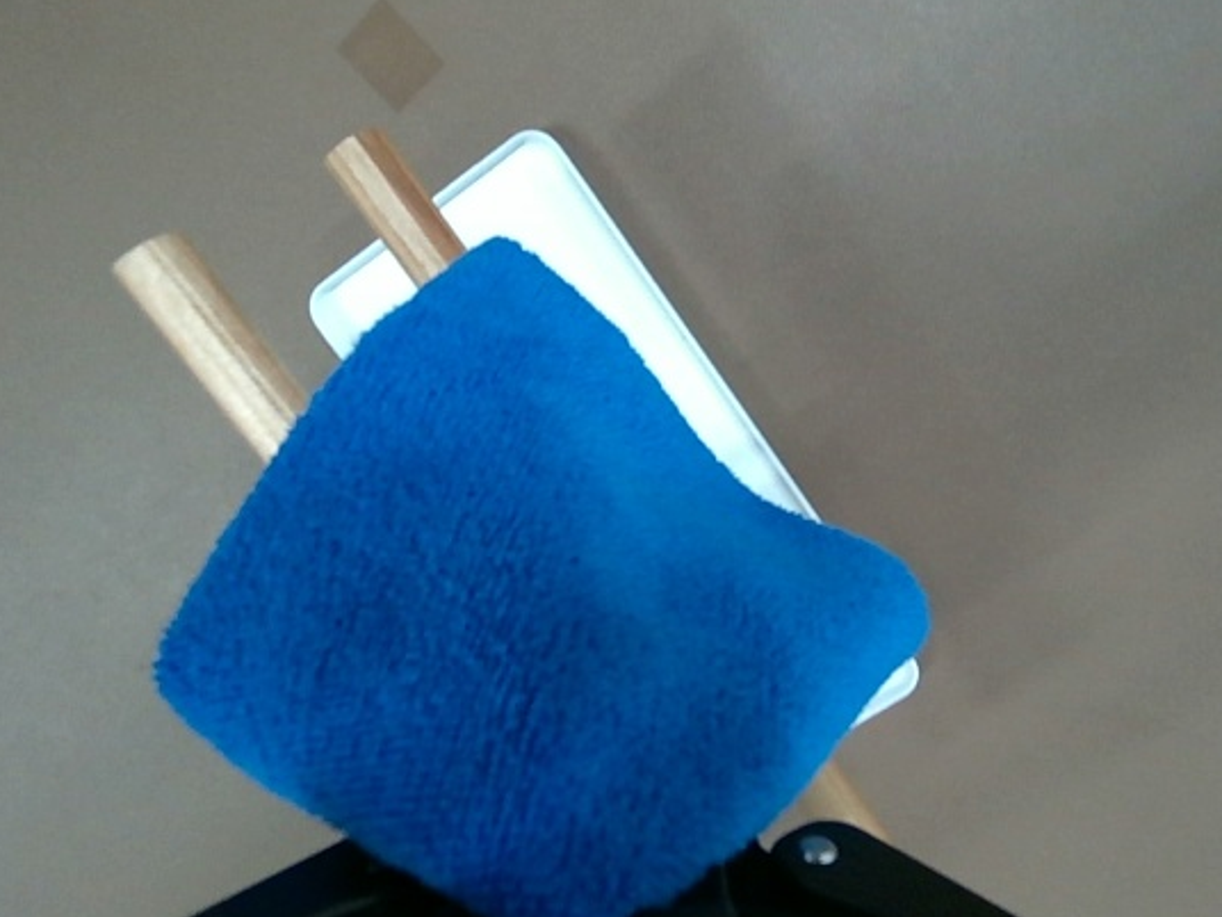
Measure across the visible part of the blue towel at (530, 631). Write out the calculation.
Real span ~ 6.4 cm
Opposite edges: (293, 434), (762, 825)
Apparent span = sqrt((762 - 293)**2 + (825 - 434)**2) = 611 px
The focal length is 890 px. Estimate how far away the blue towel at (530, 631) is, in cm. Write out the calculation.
Distance = focal length * real span / apparent span = 890 * 6.4 / 611 = 9.3 cm
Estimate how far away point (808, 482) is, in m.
0.318
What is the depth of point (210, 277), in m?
0.183
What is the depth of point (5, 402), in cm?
32.7
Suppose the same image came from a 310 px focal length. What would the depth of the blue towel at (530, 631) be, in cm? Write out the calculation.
Distance = focal length * real span / apparent span = 310 * 6.4 / 611 = 3.2 cm
